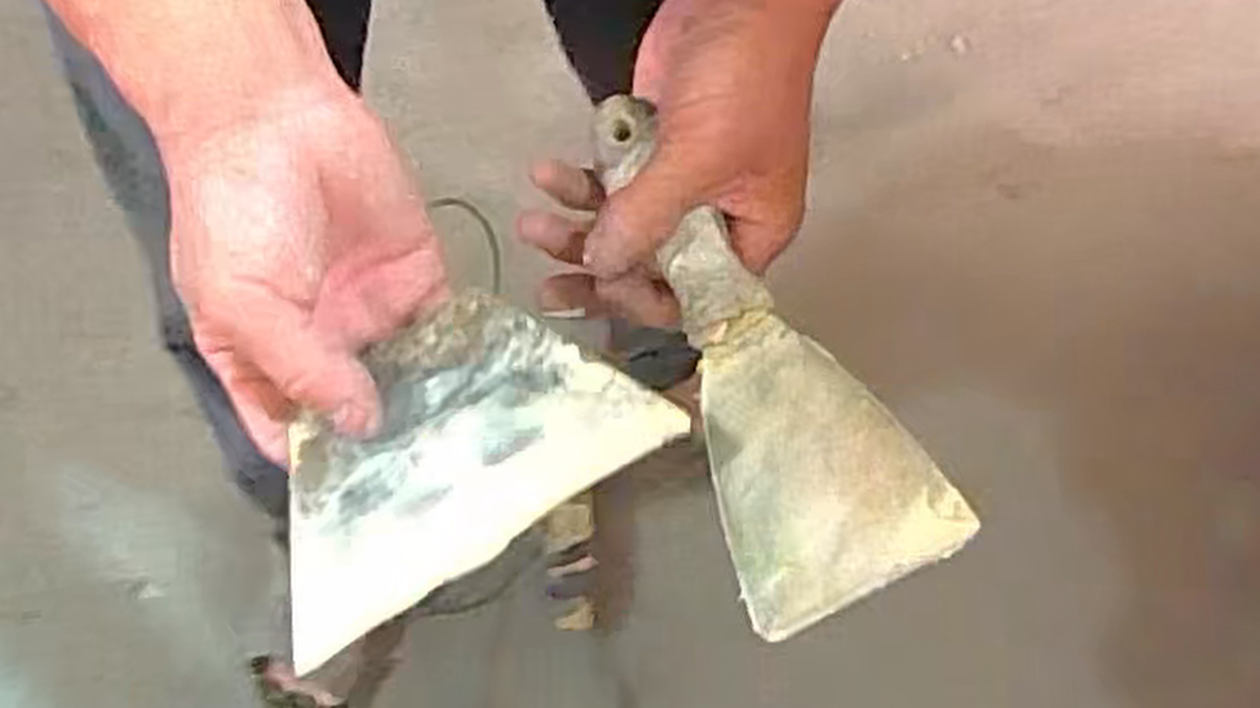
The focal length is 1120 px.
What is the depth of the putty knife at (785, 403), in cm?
38.7
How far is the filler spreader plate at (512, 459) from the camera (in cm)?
36.2
